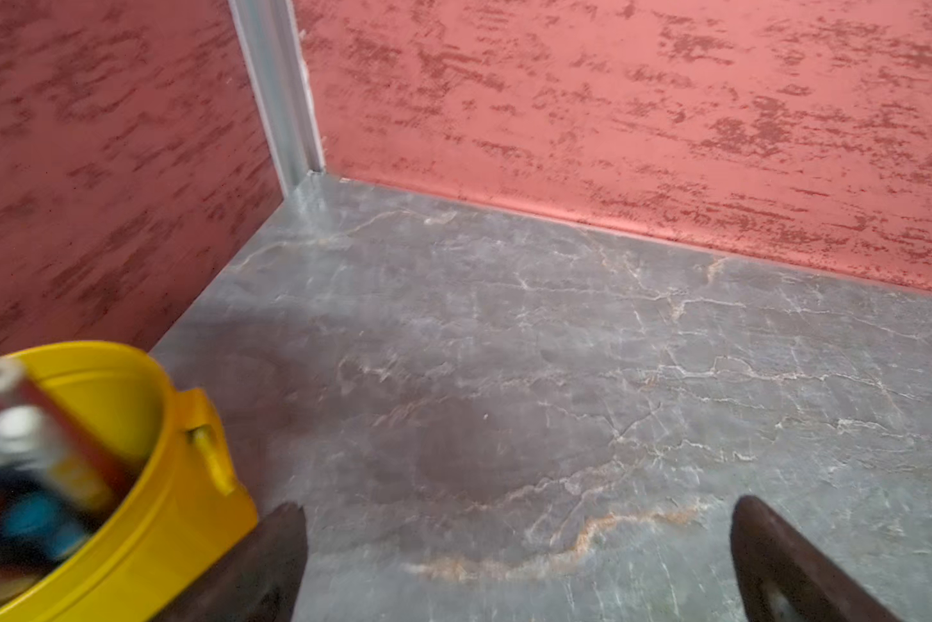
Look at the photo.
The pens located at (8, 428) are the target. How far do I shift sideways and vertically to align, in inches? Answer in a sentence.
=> The gripper is lined up with the pens located at (8, 428) once it moves 3.9 inches left and 1.0 inches up.
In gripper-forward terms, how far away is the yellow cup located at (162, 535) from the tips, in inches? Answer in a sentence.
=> Depth-wise, along the approach, the yellow cup located at (162, 535) lies in front of the fingers by 1.3 inches.
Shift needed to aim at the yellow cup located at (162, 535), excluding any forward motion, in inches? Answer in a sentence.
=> The alignment correction needed for the yellow cup located at (162, 535) in the gripper's frame is 4.8 inches left and 2.1 inches down.
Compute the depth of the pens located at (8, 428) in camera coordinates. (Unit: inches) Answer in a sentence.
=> In camera coordinates, the pens located at (8, 428) have a depth of 3.3 inches.
